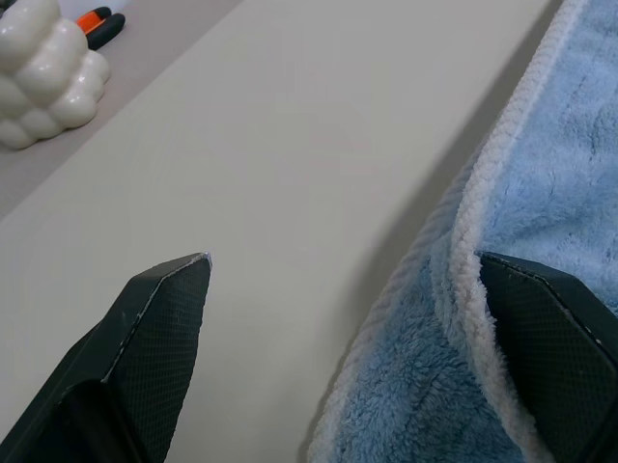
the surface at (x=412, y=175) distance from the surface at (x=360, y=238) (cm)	3.6
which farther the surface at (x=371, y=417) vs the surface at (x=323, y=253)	surface at (x=323, y=253)
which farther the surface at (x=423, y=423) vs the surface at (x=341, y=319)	surface at (x=341, y=319)
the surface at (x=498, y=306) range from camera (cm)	7.8
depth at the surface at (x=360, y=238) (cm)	14.5
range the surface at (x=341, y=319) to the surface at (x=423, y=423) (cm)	4.5
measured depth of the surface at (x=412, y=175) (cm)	15.5
